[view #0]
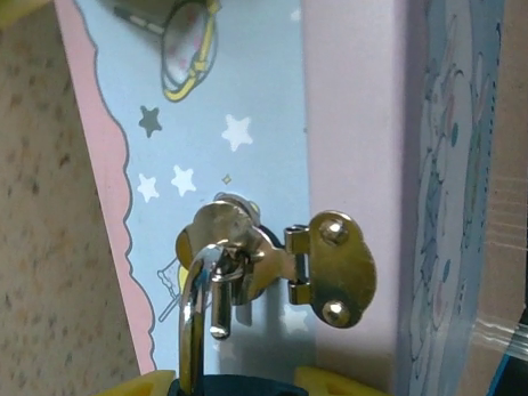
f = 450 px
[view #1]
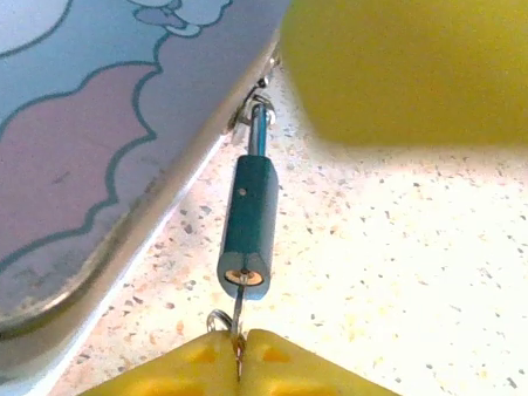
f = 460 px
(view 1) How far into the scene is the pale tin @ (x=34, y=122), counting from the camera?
Around 2.1 inches.
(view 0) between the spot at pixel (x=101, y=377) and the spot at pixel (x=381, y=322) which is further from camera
The spot at pixel (x=101, y=377).
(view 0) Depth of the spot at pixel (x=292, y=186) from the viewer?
Around 3.1 inches.
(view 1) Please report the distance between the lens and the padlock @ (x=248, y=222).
Around 3.6 inches.
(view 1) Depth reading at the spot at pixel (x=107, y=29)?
Around 2.6 inches.
